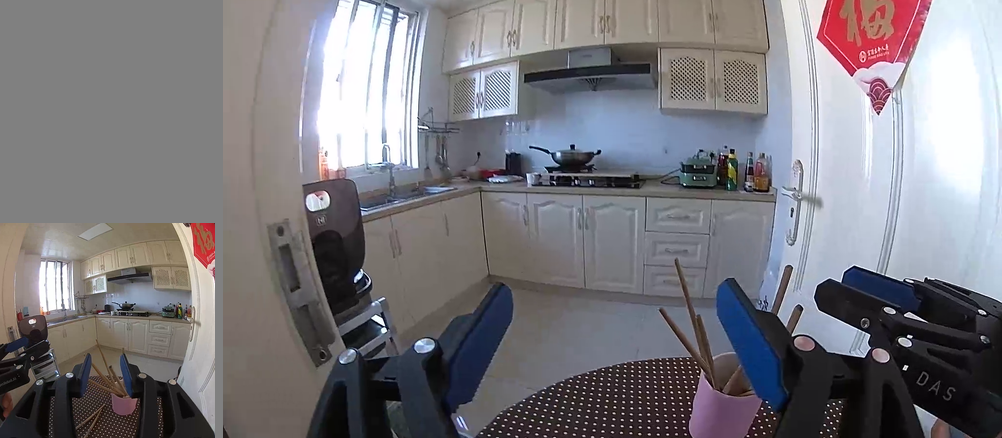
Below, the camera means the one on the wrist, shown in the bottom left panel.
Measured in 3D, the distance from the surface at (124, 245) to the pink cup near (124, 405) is 7.9 feet.
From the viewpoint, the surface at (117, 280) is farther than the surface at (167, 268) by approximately 1.7 feet.
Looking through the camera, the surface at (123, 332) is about 6.5 feet away.
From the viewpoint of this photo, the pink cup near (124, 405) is 0.7 feet away.
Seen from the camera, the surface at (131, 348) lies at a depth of 6.4 feet.
